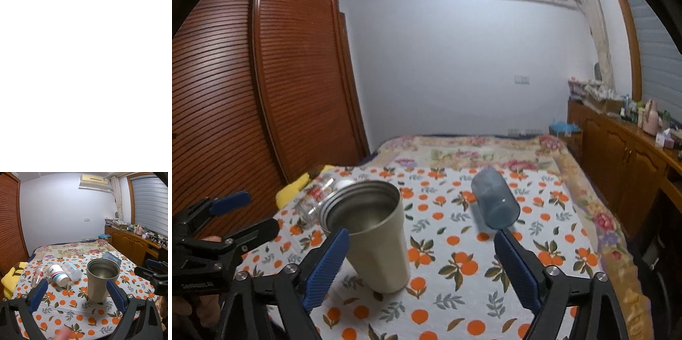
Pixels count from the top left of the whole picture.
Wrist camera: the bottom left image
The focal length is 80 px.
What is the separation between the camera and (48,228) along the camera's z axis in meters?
1.935

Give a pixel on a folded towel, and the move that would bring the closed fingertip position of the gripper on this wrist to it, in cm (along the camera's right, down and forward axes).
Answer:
(11,278), offset (-50.9, 12.2, 25.0)

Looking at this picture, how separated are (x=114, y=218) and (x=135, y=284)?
2.182 metres

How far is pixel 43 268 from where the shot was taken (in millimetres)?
306

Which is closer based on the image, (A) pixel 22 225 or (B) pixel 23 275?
(B) pixel 23 275

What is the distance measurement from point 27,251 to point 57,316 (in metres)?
1.366

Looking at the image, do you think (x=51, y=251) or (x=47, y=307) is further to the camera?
(x=51, y=251)

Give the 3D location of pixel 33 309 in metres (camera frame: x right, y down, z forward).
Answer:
(-0.050, 0.055, 0.055)

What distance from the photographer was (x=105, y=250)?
1244mm

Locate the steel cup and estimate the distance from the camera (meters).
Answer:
(102,279), 0.166 meters

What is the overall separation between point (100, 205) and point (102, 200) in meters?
0.203

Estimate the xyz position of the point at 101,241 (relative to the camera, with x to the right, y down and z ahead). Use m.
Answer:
(0.352, -0.305, 1.569)

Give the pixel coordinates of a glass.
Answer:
[39,275]

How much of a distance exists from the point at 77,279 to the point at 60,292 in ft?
0.302

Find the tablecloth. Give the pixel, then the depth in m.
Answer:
(73, 307), 0.217 m

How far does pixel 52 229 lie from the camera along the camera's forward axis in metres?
1.983

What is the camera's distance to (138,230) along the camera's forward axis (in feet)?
4.375

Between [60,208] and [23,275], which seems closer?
[23,275]

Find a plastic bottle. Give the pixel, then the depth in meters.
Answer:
[72,271], 0.316 meters

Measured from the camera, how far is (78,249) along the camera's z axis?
1.283 m

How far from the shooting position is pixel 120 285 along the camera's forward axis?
0.302 meters

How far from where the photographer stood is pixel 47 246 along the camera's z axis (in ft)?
4.426

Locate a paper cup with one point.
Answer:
(58, 274)
